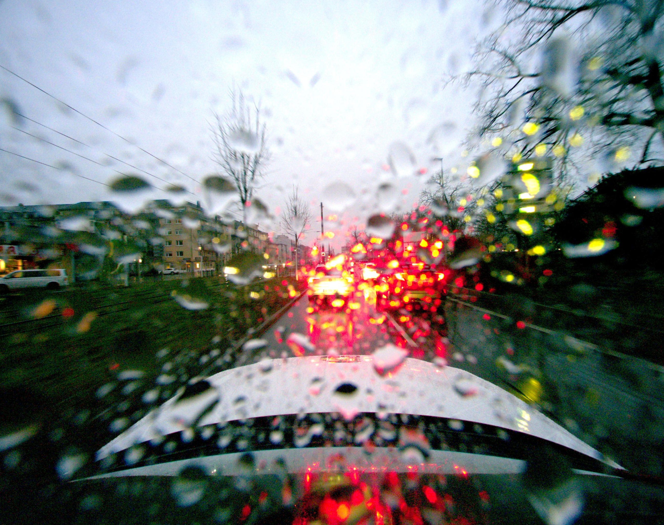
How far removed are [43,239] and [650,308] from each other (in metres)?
46.7

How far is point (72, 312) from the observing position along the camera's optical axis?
8363 millimetres

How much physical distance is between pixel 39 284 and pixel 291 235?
84.2 feet

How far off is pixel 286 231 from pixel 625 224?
2764 cm

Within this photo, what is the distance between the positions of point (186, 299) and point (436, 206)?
53.1ft

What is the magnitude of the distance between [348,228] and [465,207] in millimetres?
45268

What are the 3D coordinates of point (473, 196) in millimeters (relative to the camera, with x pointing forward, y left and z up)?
(10625, -5870, 2714)

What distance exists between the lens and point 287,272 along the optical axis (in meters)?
24.9

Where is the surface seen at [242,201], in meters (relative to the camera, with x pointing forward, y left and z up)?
(8.57, 3.24, 2.01)

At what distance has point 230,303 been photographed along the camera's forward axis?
903 centimetres

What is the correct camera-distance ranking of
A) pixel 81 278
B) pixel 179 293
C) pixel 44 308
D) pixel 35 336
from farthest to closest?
1. pixel 81 278
2. pixel 179 293
3. pixel 44 308
4. pixel 35 336

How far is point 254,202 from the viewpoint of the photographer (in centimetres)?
883

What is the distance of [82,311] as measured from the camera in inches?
335

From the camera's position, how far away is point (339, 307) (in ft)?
28.9

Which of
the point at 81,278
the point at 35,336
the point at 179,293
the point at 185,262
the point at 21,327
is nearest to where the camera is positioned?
the point at 35,336

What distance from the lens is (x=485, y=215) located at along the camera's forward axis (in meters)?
10.6

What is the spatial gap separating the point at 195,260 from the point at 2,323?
204 ft

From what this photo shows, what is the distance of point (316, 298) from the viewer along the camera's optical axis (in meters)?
8.87

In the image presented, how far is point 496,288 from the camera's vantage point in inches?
432

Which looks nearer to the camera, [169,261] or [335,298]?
[335,298]

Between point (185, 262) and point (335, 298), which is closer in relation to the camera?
point (335, 298)

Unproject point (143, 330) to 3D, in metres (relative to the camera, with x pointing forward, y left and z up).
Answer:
(5.71, 4.43, -1.57)
